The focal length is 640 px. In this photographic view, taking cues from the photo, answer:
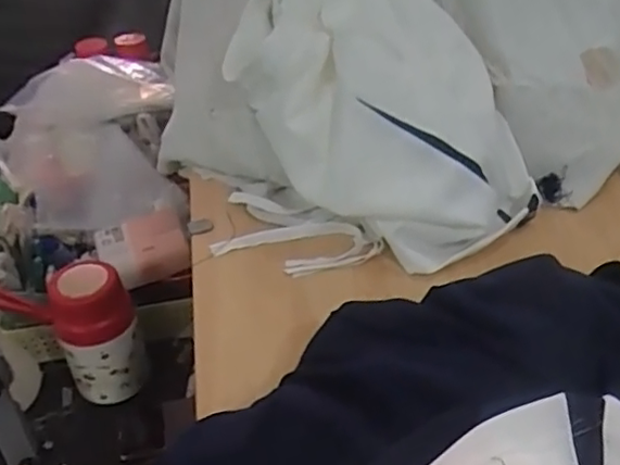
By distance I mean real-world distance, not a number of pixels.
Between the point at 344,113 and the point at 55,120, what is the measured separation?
71.8cm

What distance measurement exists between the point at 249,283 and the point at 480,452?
339mm

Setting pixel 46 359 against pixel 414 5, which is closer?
pixel 414 5

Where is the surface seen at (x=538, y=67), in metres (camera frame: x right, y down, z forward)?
(0.272, -0.197, 0.742)

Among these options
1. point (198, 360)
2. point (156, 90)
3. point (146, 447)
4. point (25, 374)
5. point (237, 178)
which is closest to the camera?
point (198, 360)

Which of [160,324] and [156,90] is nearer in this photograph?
[160,324]

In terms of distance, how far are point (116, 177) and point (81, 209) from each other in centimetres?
10.8

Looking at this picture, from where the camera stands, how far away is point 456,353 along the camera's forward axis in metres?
0.415

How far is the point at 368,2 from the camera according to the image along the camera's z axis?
0.686 metres

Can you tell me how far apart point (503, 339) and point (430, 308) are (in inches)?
2.25

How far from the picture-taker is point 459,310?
1.446 ft

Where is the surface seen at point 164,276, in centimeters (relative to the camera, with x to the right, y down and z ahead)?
(-21.0, 6.4, 98.0)

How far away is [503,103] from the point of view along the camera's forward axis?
0.664 meters

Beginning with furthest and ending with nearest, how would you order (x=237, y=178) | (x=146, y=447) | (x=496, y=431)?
1. (x=146, y=447)
2. (x=237, y=178)
3. (x=496, y=431)

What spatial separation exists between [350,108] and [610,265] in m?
0.277

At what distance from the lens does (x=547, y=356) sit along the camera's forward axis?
414 mm

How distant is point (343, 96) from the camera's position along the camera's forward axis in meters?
0.600

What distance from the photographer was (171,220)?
0.995 meters

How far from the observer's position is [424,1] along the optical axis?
65.6 centimetres

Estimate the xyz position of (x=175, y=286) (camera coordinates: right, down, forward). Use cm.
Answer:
(-19.5, 7.9, 98.3)

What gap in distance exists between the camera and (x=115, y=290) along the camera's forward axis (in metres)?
0.857

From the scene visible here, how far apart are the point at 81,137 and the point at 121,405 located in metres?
0.471

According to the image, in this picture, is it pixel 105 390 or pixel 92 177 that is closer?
pixel 105 390
